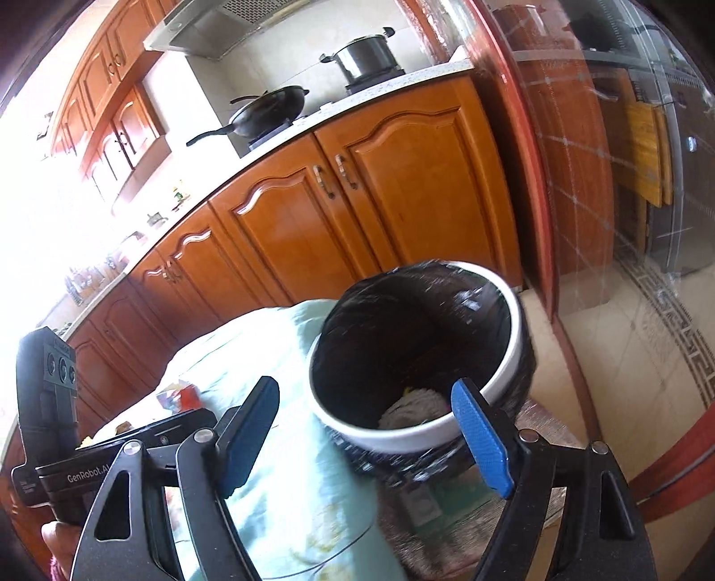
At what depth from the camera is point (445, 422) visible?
156mm

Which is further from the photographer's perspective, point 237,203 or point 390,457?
point 237,203

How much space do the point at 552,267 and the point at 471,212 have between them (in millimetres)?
278

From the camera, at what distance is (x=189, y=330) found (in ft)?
4.30

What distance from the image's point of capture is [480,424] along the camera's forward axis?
8.3 cm

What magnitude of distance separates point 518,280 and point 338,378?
79.8 cm

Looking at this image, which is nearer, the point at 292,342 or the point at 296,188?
the point at 292,342

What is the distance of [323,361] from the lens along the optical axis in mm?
272

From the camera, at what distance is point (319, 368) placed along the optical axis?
0.26 metres

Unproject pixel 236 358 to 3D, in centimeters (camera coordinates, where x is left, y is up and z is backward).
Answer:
(20.2, -8.1, -40.0)

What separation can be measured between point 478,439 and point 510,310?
0.483 ft

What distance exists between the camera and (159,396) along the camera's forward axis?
30.5cm

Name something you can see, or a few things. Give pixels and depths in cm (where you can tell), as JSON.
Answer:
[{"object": "wok", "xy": [268, 113], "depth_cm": 76.9}, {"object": "pot", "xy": [363, 56]}]

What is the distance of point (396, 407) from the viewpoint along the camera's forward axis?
31.2 centimetres

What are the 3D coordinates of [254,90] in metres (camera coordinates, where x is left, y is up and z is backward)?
(0.533, 1.068, -0.961)

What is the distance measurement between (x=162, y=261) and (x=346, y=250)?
2.973ft

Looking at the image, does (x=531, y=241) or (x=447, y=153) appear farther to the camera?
(x=531, y=241)

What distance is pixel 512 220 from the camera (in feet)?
2.30
